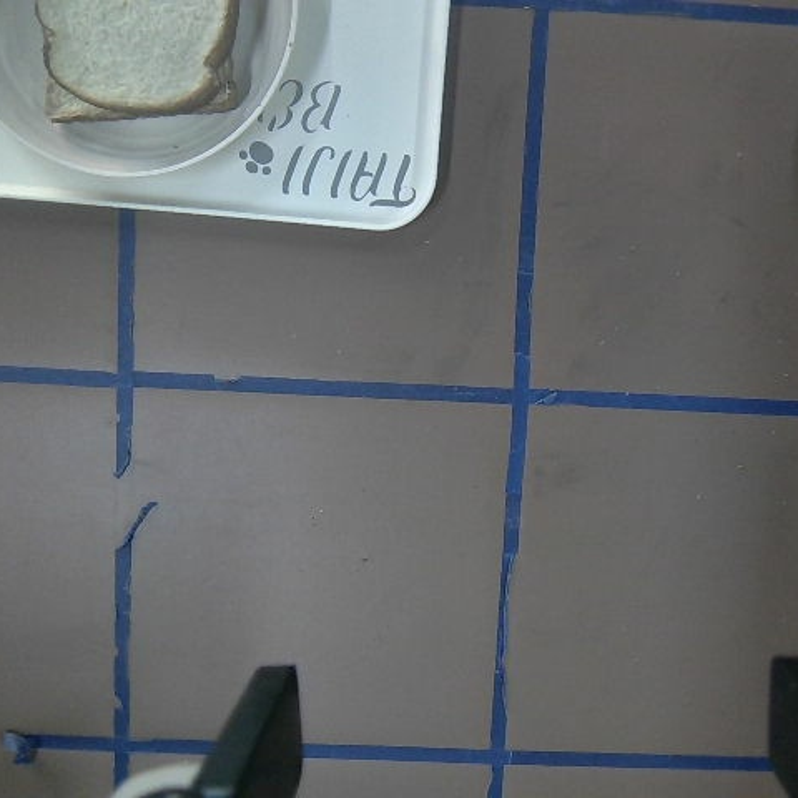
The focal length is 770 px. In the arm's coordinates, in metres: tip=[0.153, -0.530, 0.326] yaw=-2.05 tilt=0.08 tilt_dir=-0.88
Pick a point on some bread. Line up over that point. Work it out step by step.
Bread: pixel (138, 40)
Where the gripper would land: (477, 472)
Error right in the image ~ -0.179 m
Error up in the image ~ 0.247 m
Image right, in the arm's axes = (cos(yaw), sin(yaw)) = (cos(-2.05), sin(-2.05)) = (-0.461, -0.887)
Image up, in the arm's axes = (-sin(yaw), cos(yaw)) = (0.887, -0.461)
Move = error right * image right + error up * image up = -0.179 * (-0.461, -0.887) + 0.247 * (0.887, -0.461) = (0.302, 0.045) m
New position = tip + move = (0.153, -0.530) + (0.302, 0.045) = (0.455, -0.485) m
Length of the move = sqrt(0.302**2 + 0.045**2) = 0.305 m
Lined up already (within 0.02 m)? 0.305 >= 0.02, so no
